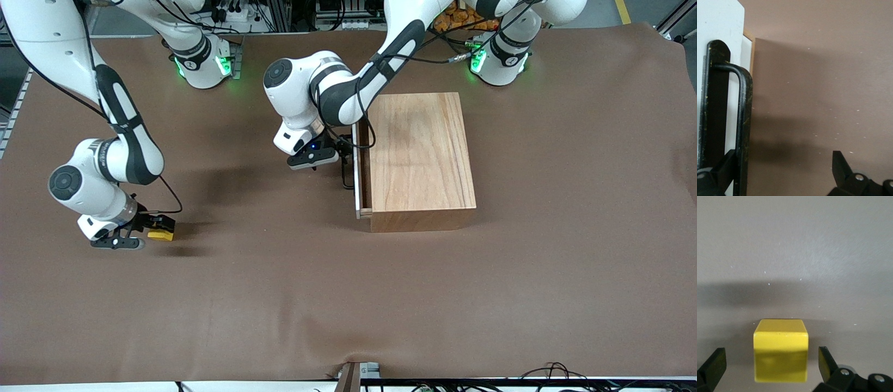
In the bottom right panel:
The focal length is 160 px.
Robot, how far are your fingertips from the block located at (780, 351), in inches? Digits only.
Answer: 0.7
